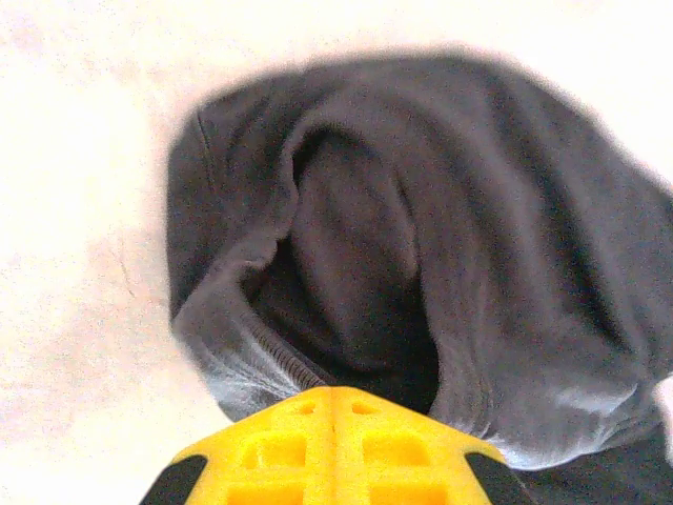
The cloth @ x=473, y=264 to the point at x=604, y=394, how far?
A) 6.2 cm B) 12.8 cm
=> B
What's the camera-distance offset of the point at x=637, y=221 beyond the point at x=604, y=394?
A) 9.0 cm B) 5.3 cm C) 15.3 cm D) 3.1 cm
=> B
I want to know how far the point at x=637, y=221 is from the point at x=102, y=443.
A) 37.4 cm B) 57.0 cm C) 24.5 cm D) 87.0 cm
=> A
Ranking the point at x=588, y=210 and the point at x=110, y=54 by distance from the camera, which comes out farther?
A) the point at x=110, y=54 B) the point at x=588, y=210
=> B
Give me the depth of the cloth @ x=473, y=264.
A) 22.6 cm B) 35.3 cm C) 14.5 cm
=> A
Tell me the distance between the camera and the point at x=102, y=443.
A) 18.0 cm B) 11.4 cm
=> A
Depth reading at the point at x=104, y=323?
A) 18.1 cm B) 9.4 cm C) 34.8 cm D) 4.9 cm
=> A
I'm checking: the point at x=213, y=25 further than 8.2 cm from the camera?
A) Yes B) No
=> A
